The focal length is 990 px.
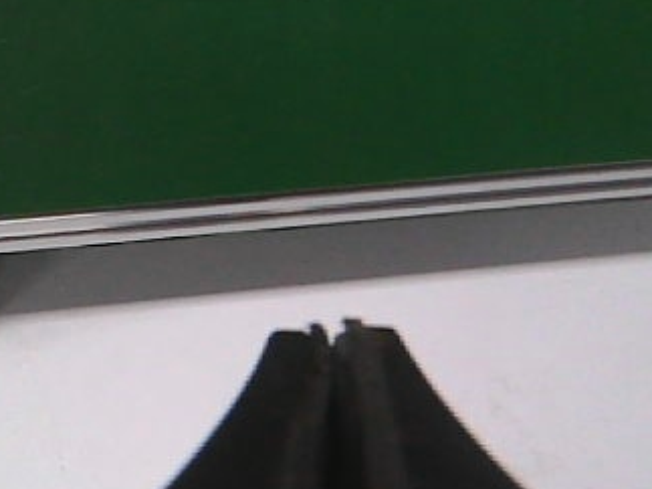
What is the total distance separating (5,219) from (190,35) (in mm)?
90

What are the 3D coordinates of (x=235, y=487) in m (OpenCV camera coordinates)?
(-0.007, 0.019, 0.082)

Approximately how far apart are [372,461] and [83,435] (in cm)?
27.6

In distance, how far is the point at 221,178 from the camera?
314 mm

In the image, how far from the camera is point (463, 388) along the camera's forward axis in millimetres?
363

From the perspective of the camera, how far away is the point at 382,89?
13.19 inches

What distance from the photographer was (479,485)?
82 mm

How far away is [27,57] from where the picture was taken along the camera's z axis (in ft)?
1.083

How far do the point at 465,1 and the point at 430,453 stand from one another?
292 mm

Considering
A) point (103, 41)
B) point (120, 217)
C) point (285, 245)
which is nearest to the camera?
point (120, 217)

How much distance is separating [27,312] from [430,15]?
7.12 inches

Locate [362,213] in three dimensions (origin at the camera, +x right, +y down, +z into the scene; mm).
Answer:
(12, -10, 327)

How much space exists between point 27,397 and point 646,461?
0.217 m

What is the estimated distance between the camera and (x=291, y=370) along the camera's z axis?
0.349 feet

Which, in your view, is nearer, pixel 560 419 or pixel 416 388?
pixel 416 388

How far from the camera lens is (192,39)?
1.113 feet

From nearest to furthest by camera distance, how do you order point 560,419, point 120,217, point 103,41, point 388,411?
point 388,411, point 120,217, point 103,41, point 560,419

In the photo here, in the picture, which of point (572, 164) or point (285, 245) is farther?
point (285, 245)

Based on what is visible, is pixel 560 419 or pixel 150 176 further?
pixel 560 419

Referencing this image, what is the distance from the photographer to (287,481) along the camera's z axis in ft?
0.274

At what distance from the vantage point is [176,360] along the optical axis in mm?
359

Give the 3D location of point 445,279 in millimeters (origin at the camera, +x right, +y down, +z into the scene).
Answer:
(46, 13, 382)

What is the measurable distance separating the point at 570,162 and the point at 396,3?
86mm
